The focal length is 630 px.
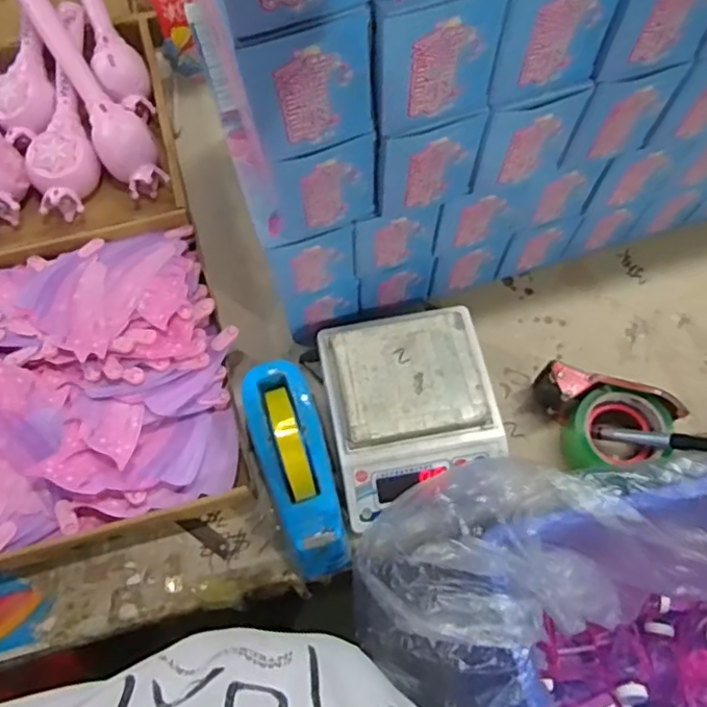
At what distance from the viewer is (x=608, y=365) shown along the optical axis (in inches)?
29.86

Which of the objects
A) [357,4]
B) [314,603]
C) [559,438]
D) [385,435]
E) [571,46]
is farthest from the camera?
[314,603]

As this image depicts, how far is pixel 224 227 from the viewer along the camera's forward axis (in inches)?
33.16

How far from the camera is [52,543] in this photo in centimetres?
63.0

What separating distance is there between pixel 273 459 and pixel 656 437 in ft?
1.294

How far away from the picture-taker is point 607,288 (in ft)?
2.653

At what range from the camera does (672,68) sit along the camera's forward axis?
0.518 meters

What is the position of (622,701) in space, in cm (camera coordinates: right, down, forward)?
(30.8, 39.9, 74.6)

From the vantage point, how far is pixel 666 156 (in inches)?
25.40

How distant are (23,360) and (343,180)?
0.401 meters

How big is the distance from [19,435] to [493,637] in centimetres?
49.5

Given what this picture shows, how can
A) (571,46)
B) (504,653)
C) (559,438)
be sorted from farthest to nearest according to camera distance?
1. (559,438)
2. (504,653)
3. (571,46)

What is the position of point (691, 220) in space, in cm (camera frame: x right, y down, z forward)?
(43.8, -17.3, 83.3)

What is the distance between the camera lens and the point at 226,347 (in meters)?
0.692

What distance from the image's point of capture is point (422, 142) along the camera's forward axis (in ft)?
1.653

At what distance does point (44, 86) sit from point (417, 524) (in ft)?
2.399

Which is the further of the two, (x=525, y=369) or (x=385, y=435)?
(x=525, y=369)

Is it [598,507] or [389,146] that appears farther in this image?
[598,507]

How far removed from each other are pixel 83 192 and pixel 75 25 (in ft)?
0.827

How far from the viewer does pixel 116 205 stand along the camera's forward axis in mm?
843

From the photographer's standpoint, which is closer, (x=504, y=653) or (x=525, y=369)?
(x=504, y=653)

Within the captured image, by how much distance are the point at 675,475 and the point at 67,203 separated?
0.758m

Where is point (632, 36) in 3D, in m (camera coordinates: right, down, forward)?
(0.206, -0.234, 0.472)
